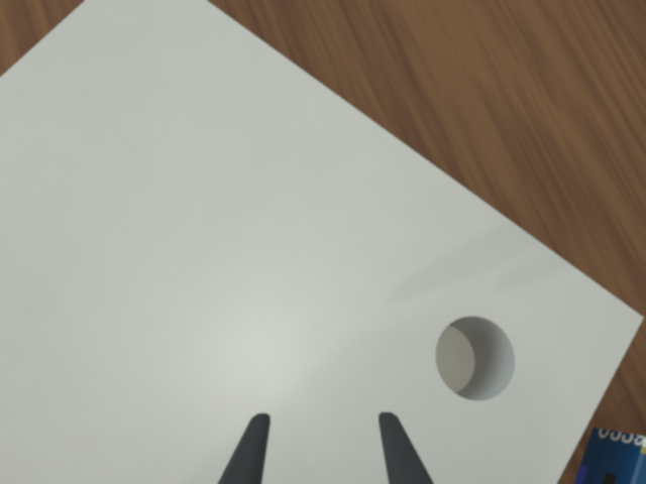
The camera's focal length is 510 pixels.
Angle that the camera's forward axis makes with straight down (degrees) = 15
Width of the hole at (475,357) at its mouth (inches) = 1.0
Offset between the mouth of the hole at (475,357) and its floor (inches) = 1.2
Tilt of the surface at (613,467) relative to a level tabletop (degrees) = 90
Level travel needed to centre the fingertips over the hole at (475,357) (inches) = 2.0
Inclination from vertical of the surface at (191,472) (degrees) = 90
